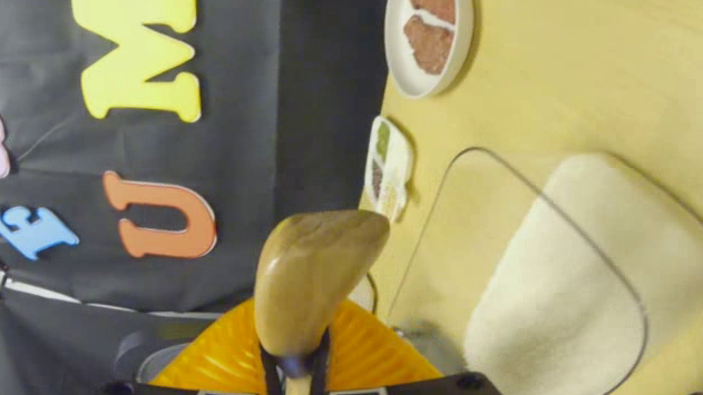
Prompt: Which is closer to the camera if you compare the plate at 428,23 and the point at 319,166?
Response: The plate at 428,23

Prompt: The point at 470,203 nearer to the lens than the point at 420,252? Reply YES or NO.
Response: YES

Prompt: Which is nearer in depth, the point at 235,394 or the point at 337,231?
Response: The point at 235,394

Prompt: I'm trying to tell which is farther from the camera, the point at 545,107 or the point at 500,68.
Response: The point at 500,68

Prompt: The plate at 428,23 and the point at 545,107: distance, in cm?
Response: About 23.7 cm

